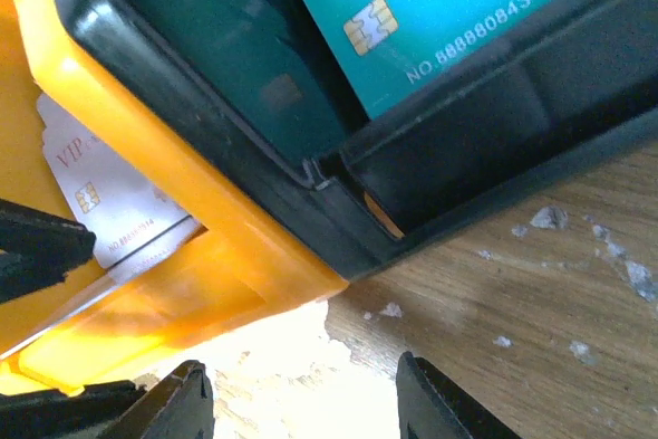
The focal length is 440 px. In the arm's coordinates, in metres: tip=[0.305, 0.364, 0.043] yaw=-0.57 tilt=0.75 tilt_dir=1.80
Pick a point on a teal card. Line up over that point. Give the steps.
Teal card: at (396, 22)
Going straight down, the gripper lands at: (365, 355)
Offset right in the image ≈ 0.018 m
Offset up in the image ≈ 0.079 m
Image right, in the arm's axes = (cos(yaw), sin(yaw)) = (cos(-0.57), sin(-0.57)) = (0.842, -0.540)
Image up, in the arm's axes = (-sin(yaw), cos(yaw)) = (0.540, 0.842)
Move = offset right * image right + offset up * image up = 0.018 * (0.842, -0.540) + 0.079 * (0.540, 0.842) = (0.058, 0.057) m
New position = tip + move = (0.305, 0.364) + (0.058, 0.057) = (0.363, 0.421) m
Distance to move = sqrt(0.058^2 + 0.057^2) = 0.081 m
Lined up before moving (within 0.02 m)? 0.081 >= 0.02, so no
